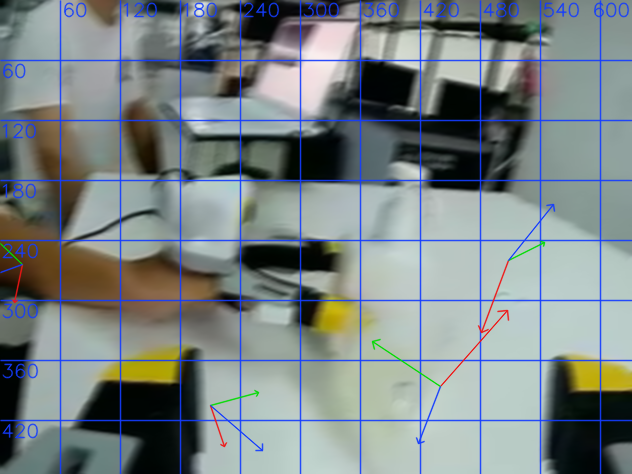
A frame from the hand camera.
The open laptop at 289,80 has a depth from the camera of 77.0 cm.
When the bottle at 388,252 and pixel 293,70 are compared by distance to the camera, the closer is the bottle at 388,252.
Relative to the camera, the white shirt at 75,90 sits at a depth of 61.3 cm.
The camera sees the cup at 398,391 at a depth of 26.2 cm.
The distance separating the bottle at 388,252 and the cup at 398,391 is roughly 11.5 cm.
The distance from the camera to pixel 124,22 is 69.9 cm.
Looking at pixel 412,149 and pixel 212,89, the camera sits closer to pixel 412,149.
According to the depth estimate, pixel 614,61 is 175.8 cm from the camera.
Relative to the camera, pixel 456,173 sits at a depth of 254.3 cm.
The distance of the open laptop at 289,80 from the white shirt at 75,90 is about 46.7 cm.
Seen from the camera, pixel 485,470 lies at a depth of 23.9 cm.
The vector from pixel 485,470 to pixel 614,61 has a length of 276.0 cm.
